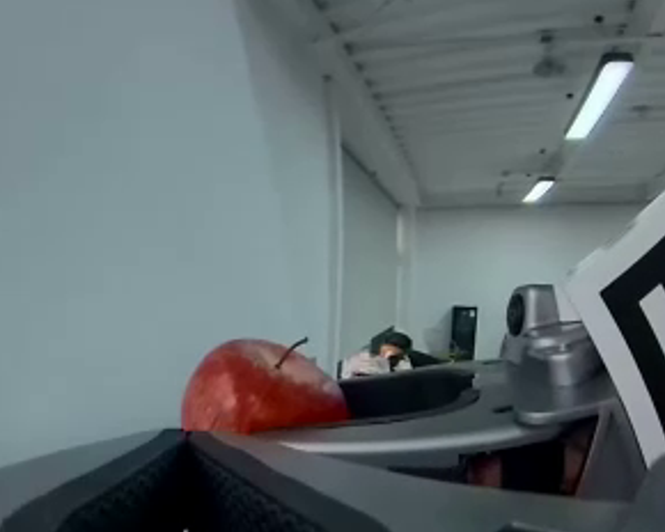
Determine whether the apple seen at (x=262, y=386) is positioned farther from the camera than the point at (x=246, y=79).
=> No
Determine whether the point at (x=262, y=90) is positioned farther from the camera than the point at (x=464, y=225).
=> No
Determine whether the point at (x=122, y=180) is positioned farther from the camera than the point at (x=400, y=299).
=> No
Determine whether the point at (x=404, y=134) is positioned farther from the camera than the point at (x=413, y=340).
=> No
